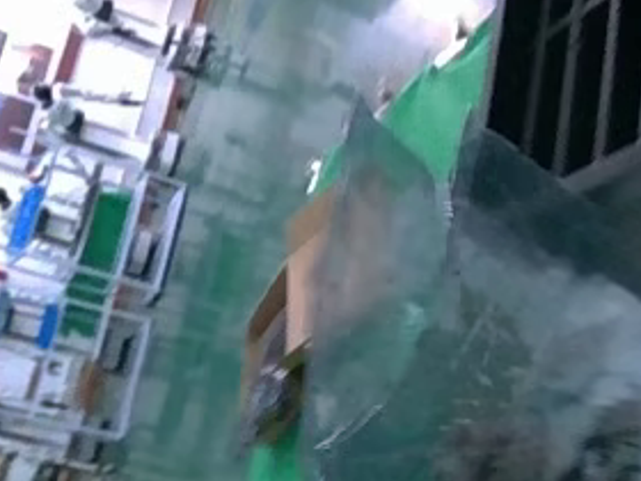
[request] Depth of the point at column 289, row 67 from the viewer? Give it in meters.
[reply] about 4.892 m
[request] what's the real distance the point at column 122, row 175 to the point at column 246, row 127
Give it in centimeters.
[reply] about 167.0 cm
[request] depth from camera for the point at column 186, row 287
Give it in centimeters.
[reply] about 584.0 cm
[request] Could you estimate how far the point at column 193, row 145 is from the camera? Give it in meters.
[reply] about 6.943 m
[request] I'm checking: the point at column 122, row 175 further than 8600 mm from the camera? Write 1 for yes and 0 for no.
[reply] 0
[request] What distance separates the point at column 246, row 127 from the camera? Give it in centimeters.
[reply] about 547.2 cm
